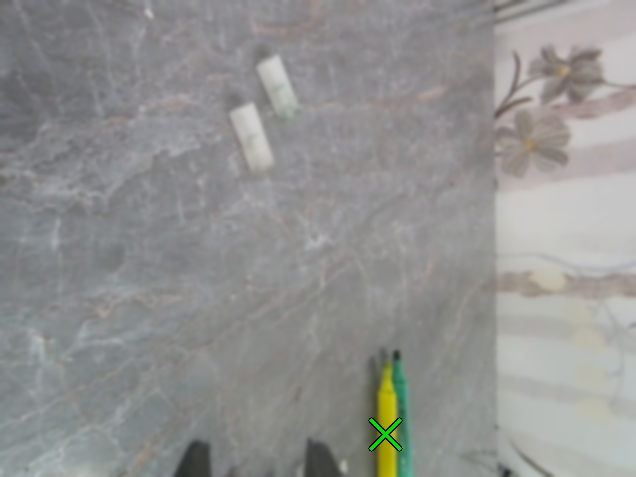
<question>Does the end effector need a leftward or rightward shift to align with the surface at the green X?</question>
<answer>right</answer>
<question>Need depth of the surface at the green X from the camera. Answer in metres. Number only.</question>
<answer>0.352</answer>
